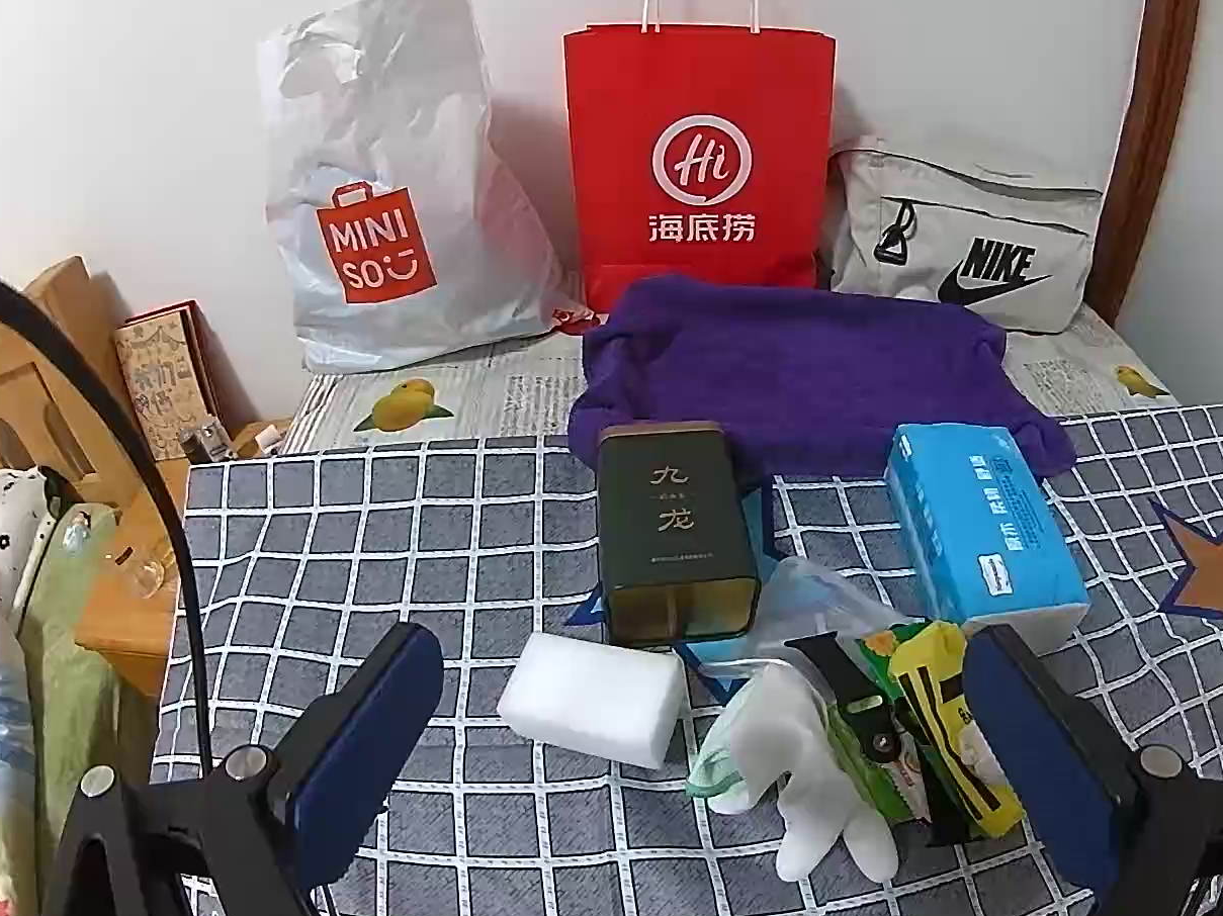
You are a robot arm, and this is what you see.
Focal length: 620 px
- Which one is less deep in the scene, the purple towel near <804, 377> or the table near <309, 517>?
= table
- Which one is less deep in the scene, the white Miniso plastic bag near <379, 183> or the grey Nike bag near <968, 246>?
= white Miniso plastic bag
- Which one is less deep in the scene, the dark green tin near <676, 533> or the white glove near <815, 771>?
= white glove
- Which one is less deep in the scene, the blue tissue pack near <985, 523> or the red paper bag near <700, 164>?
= blue tissue pack
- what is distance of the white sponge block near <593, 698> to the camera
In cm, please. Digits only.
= 27.4
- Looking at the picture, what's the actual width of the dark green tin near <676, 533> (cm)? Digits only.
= 8.0
